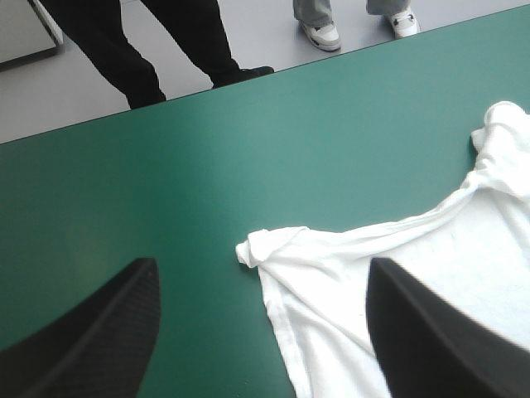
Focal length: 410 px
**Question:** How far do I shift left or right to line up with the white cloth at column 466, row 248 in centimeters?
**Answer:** Right: 23.1 centimeters.

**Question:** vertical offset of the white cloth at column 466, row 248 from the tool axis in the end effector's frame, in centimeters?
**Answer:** Down: 16.5 centimeters.

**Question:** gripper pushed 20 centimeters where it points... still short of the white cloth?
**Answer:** Yep.

